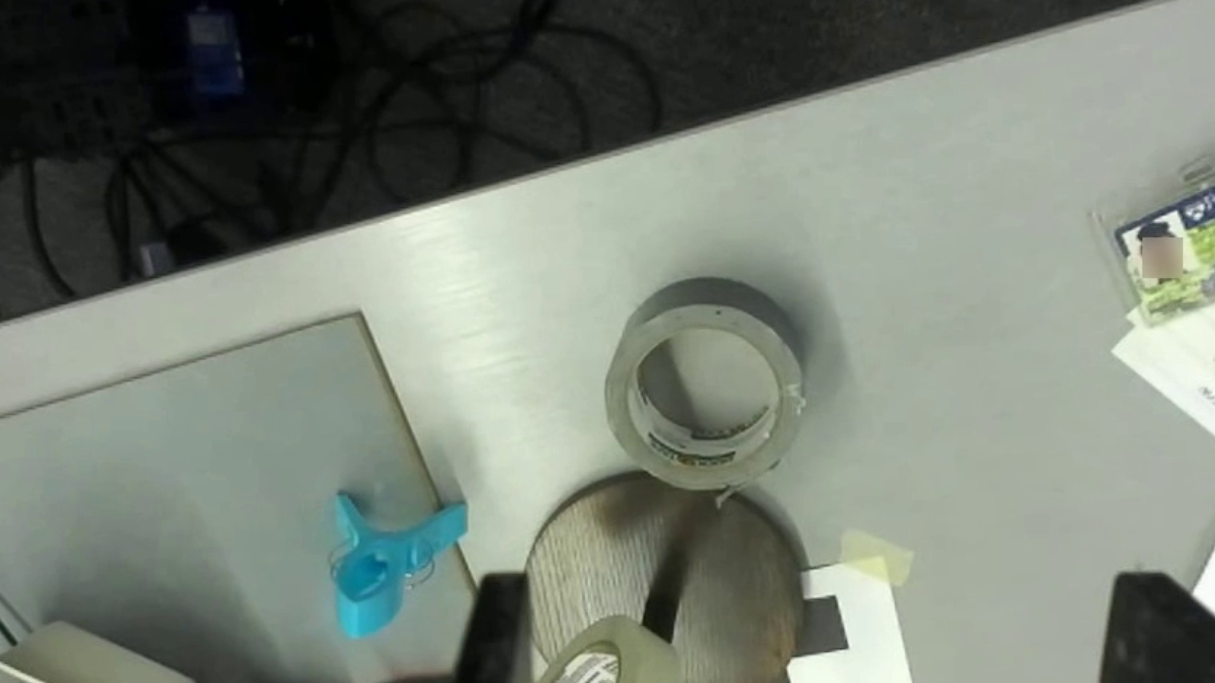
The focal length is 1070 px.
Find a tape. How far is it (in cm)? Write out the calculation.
Location: (703, 459)
Endpoints: (606, 384), (803, 384)
Apparent size = 803 - 606 = 197 px
Actual size ≈ 10.1 cm
Distance from the camera = focal length · actual size / apparent size = 1070 · 10.1 / 197 = 54.9 cm
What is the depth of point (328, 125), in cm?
138.0
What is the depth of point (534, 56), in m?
1.29
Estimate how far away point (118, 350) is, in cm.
64.8
